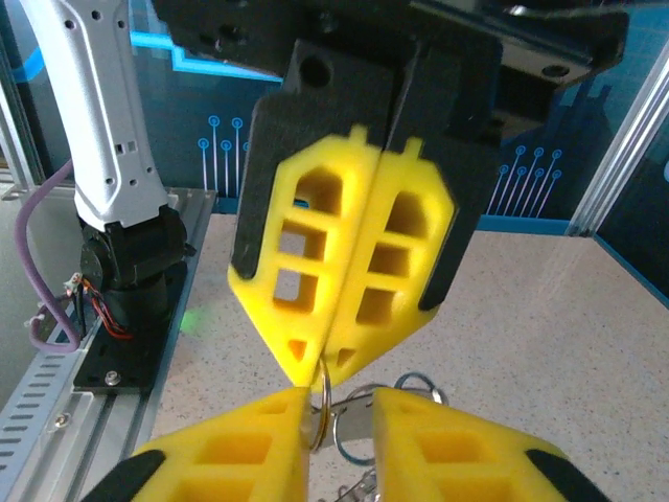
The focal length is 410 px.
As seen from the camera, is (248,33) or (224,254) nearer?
(248,33)

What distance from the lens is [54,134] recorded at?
646mm

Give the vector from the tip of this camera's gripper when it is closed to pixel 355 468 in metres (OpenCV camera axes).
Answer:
(0.016, 0.153, 0.266)

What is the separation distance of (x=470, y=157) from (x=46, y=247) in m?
0.621

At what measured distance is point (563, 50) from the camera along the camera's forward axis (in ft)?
0.296

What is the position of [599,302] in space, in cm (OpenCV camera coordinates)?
(39.6, 7.1, 61.0)

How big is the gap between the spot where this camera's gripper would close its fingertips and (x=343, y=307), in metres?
0.022

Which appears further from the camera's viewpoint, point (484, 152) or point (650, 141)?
point (650, 141)

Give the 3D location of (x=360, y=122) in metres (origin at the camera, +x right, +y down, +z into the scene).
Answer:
(0.005, -0.026, 0.081)

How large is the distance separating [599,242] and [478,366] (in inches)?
19.30

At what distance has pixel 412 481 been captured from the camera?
0.055 meters

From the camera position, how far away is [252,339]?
462 mm

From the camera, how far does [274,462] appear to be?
61 millimetres

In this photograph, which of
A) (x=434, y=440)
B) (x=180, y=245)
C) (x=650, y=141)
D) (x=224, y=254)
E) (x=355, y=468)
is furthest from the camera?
(x=650, y=141)

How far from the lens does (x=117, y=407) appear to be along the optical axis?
1.228 ft

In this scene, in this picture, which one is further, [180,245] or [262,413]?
[180,245]

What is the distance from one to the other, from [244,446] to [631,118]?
2.893ft

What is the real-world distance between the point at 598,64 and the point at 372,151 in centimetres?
5.9

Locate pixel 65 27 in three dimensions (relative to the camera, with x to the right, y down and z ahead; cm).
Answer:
(-18.0, -15.1, 26.9)

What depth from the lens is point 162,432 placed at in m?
0.361

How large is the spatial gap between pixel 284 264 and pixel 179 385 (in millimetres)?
367

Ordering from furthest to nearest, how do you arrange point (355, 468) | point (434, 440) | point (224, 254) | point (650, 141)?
1. point (650, 141)
2. point (224, 254)
3. point (355, 468)
4. point (434, 440)

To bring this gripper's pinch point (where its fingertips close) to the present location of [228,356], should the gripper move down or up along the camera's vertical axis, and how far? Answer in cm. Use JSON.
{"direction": "down", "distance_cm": 7.4}

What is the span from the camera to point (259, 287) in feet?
0.293

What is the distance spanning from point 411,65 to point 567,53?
39mm

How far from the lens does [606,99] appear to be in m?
0.700

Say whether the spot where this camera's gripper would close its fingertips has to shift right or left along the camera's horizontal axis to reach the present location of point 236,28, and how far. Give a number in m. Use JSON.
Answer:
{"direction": "left", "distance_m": 0.022}
